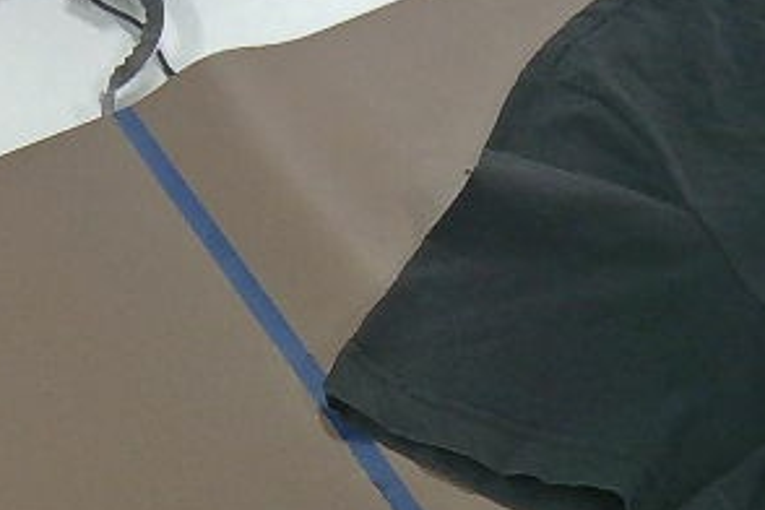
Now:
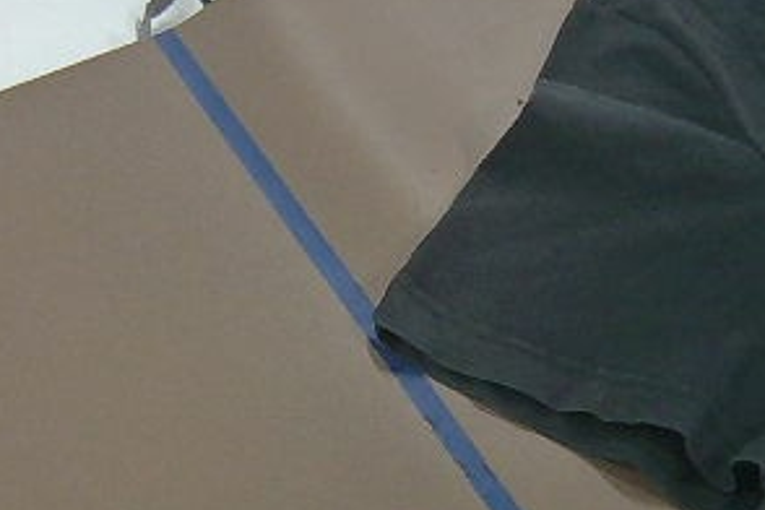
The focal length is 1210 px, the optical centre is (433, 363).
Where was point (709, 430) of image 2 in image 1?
[647, 491]
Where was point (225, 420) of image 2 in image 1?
[179, 489]
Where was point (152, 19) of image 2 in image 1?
[115, 91]
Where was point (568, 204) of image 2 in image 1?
[513, 271]
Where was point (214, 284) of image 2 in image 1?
[169, 356]
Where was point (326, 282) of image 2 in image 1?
[278, 351]
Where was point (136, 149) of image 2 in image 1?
[94, 225]
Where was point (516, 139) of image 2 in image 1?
[462, 208]
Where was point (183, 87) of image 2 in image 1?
[140, 163]
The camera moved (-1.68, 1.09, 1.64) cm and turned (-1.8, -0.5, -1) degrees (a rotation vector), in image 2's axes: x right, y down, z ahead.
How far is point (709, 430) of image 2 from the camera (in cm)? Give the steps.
Match in image 1: (647, 491)
Lens distortion: small
Corrected for the turn = (647, 491) rotated by (1.8, 0.5, 1) degrees = (655, 457)
Disparity in x = 655 - 709 = -54 px
Pixels from centre = 655 - 433 = 222 px
Depth = (focal length * move right - pixels from centre * move ahead) / disparity = (1210 * (-1.68) - 222 * 1.64) / (-54) = (-2032.8 - 364.08) / (-54) = -2396.88 / (-54) = 44.4 cm
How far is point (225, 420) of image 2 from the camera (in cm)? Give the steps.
Match in image 1: (179, 489)
Lens distortion: small
Corrected for the turn = (179, 489) rotated by (1.8, 0.5, 1) degrees = (189, 446)
Disparity in x = 189 - 225 = -36 px
Pixels from centre = 189 - 433 = -244 px
Depth = (focal length * move right - pixels from centre * move ahead) / disparity = (1210 * (-1.68) - (-244) * 1.64) / (-36) = (-2032.8 - (-400.16)) / (-36) = -1632.64 / (-36) = 45.4 cm
